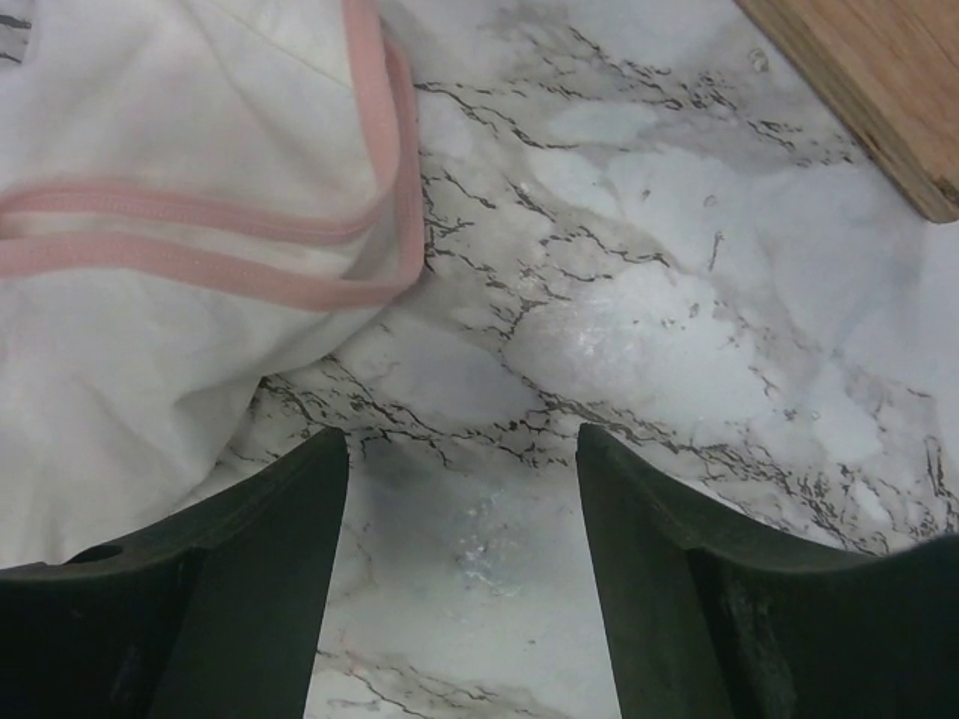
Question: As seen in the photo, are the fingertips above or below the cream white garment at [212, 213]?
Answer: below

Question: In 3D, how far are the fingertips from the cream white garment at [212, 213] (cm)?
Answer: 8 centimeters

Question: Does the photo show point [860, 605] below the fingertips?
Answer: yes

